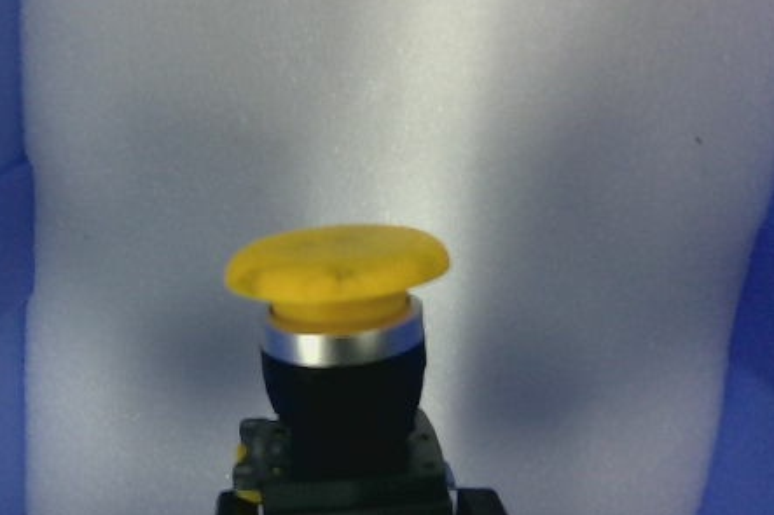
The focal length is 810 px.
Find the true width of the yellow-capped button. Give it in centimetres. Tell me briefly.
Probably around 3.8 centimeters.

